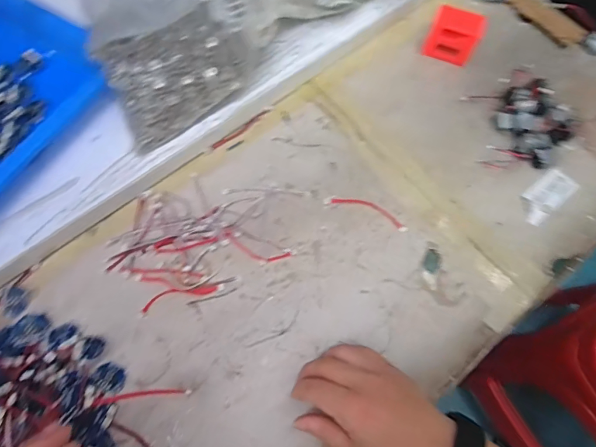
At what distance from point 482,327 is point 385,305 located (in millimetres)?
90

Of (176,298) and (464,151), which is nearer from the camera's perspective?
(176,298)

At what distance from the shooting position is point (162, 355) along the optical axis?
1.280 ft

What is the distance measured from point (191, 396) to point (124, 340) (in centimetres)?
8.5

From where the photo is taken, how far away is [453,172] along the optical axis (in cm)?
44.5

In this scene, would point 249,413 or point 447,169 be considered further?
point 447,169

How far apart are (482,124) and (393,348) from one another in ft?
0.859

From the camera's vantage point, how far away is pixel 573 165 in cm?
44.8

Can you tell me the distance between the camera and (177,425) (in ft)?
1.210

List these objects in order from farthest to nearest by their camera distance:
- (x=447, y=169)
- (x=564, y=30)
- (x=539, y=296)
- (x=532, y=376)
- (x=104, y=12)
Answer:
(x=532, y=376)
(x=564, y=30)
(x=447, y=169)
(x=539, y=296)
(x=104, y=12)

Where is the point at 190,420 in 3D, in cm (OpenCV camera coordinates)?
(-9.4, 17.3, 37.0)

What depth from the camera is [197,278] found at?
0.412 metres

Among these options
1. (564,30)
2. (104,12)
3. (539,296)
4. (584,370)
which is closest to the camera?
(104,12)

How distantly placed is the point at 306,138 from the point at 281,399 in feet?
0.885

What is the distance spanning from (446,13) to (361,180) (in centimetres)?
20.8

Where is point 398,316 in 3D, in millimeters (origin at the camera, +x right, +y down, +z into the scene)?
(93, 86, 394)

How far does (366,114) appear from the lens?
47.8 centimetres

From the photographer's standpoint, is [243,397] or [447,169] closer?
[243,397]

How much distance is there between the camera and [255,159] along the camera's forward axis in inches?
18.24

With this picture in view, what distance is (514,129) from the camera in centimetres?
45.1

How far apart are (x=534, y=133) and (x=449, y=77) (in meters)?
0.115

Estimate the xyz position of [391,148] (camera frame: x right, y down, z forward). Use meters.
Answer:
(0.102, -0.081, 0.462)

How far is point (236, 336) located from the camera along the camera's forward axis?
1.297 ft
